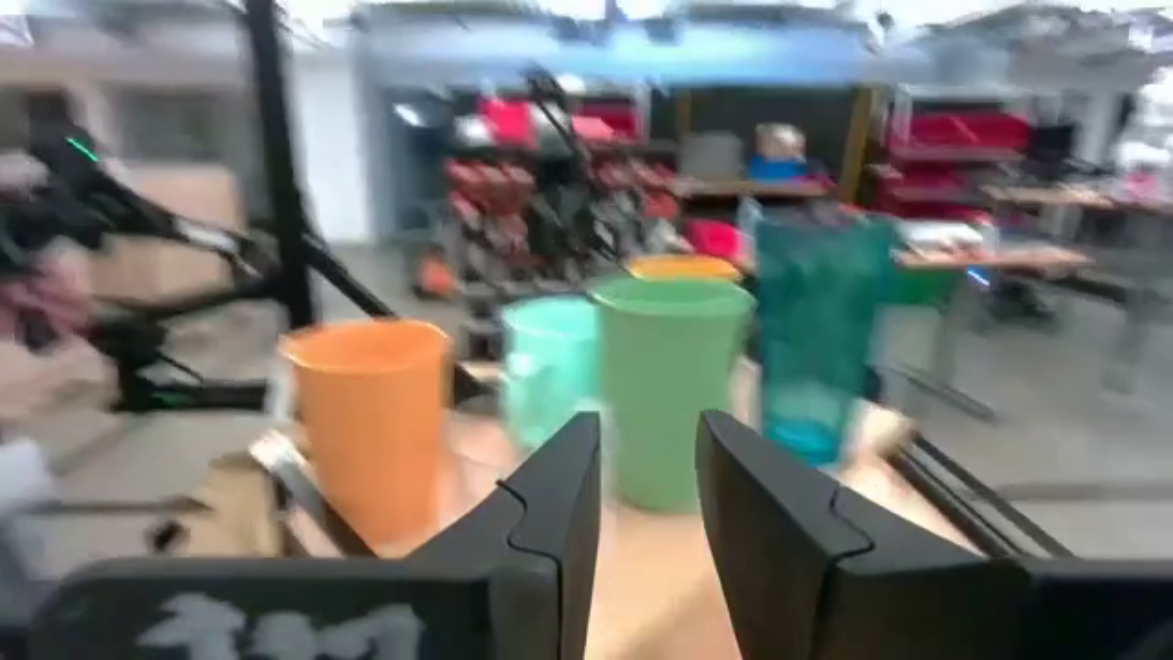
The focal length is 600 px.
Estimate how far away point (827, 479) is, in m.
0.076
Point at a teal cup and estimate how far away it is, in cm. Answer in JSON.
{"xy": [536, 387], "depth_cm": 37.0}
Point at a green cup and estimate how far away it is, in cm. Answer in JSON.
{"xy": [673, 321], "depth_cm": 29.4}
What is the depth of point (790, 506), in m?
0.068
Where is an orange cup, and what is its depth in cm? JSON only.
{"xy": [352, 376], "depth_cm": 27.4}
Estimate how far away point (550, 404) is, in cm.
37.3
